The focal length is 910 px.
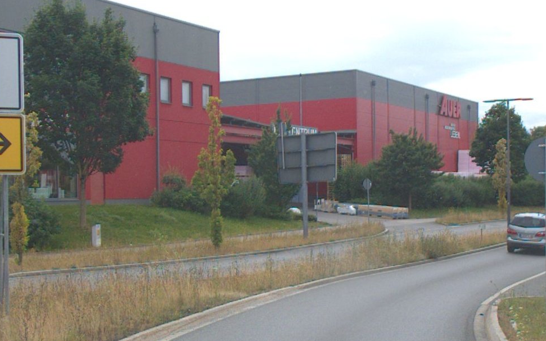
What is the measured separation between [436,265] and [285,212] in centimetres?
2760

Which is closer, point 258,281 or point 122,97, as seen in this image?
point 258,281

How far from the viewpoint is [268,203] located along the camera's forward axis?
2316 inches

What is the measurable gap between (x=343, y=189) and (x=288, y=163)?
28.1 metres

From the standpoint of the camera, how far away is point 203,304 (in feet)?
50.8

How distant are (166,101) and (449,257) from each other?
87.3 ft

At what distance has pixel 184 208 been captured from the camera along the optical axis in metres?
51.5

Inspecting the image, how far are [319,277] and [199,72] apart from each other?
3699cm

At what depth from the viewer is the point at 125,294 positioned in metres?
15.1

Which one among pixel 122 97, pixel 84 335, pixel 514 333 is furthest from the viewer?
pixel 122 97

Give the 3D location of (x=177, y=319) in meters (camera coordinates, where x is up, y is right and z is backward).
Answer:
(-2.09, -1.40, -13.28)

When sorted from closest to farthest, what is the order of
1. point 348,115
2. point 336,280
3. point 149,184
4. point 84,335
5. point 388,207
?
point 84,335 < point 336,280 < point 149,184 < point 388,207 < point 348,115

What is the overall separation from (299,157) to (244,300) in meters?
29.5

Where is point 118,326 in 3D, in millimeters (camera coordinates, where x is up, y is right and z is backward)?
(-1922, -1999, -11635)

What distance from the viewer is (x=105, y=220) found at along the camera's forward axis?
143 feet

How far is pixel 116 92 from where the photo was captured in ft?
130

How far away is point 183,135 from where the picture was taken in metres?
57.0

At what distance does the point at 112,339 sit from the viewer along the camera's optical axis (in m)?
10.9

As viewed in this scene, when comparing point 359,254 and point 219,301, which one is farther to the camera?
point 359,254

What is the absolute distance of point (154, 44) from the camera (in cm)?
5460

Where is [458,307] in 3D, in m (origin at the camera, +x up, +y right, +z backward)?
(-2.47, 3.51, -17.14)

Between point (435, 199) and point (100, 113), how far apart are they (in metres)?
40.9

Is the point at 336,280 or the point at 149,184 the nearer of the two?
the point at 336,280
